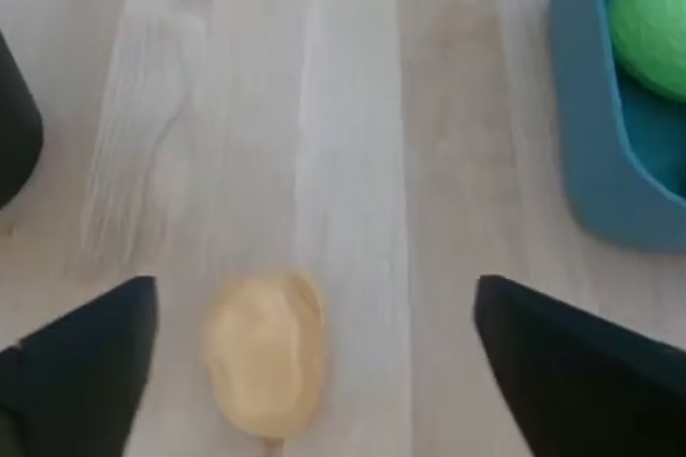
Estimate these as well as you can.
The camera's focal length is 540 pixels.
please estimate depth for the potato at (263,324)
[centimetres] It's 17.7 centimetres away.
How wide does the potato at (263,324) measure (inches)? 1.6 inches, roughly.
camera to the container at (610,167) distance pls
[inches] Approximately 7.1 inches.
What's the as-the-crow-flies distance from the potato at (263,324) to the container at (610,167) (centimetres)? The distance is about 12.9 centimetres.
